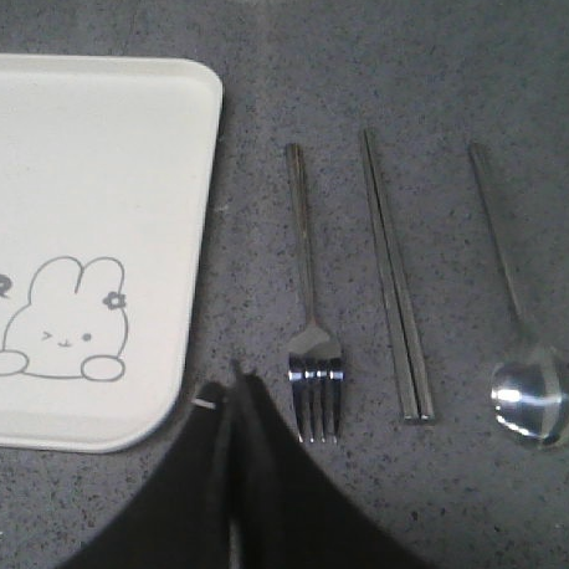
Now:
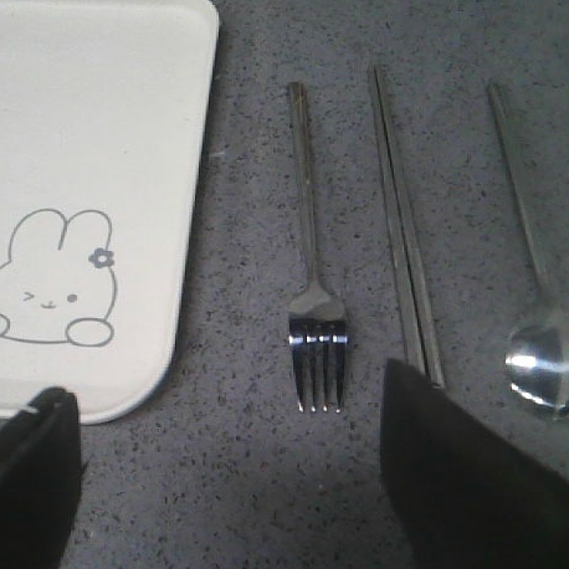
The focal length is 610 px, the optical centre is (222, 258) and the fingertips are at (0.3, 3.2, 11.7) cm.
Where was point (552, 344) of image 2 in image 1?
[534, 379]
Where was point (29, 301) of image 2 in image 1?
[47, 340]
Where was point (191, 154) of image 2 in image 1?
[198, 207]
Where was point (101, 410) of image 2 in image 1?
[113, 439]
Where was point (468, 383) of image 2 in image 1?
[457, 414]
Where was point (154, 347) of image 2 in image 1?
[163, 382]
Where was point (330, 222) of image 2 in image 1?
[325, 268]
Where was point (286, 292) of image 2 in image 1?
[285, 331]
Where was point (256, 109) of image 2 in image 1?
[257, 167]
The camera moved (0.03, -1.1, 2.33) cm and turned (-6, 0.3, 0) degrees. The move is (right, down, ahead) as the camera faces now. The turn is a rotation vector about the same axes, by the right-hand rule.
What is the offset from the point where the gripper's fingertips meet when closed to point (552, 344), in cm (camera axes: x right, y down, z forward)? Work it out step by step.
Same point in image 1: (534, 379)
Lens distortion: small
Corrected for the turn = (534, 379) rotated by (6, -0.3, 0) degrees = (525, 313)
Parallax in y = 313 - 344 = -31 px
Pixels from centre = 313 - 258 = 55 px
Depth = (focal length * move down - pixels from centre * move ahead) / parallax = (610 * (-1.1) - 55 * 2.33) / (-31) = (-671 - 128.15) / (-31) = -799.15 / (-31) = 25.8 cm
Right of the camera ≈ 13.8 cm
Down from the camera ≈ 3.6 cm
From the fingertips = (right, down, depth) - fingertips = (13.8, 3.6, 25.8) - (0.3, 3.2, 11.7) = (13.5, 0.4, 14.1) cm
Would closing now pinch that exact spot? no
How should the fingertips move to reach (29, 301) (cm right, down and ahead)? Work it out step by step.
Same point in image 1: (47, 340)
Lens distortion: small
Corrected for the turn = (47, 340) rotated by (6, -0.3, 0) degrees = (45, 276)
Parallax in y = 276 - 301 = -25 px
Pixels from centre = 276 - 258 = 18 px
Depth = (focal length * move down - pixels from centre * move ahead) / parallax = (610 * (-1.1) - 18 * 2.33) / (-25) = (-671 - 41.94) / (-25) = -712.94 / (-25) = 28.5 cm
Right of the camera = (x - centre x) * depth / focal length = (29 - 222) * 28.5 / 610 = -9.0 cm
Down from the camera = (y - centre y) * depth / focal length = (301 - 258) * 28.5 / 610 = 2.0 cm
From the fingertips = (right, down, depth) - fingertips = (-9.0, 2.0, 28.5) - (0.3, 3.2, 11.7) = (-9.3, -1.2, 16.8) cm
Would closing now pinch that exact spot? no
